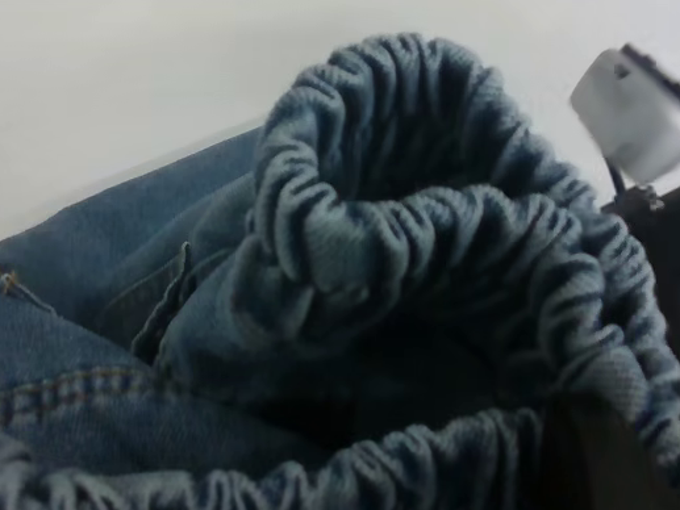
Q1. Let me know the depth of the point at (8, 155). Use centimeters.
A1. 35.1 cm

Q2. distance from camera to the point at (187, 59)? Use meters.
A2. 0.408 m

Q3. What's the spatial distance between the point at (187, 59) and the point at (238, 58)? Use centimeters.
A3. 2.8 cm

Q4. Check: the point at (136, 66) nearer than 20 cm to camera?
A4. no

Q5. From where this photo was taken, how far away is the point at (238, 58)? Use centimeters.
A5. 42.1 cm

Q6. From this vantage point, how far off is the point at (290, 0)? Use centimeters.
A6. 44.9 cm

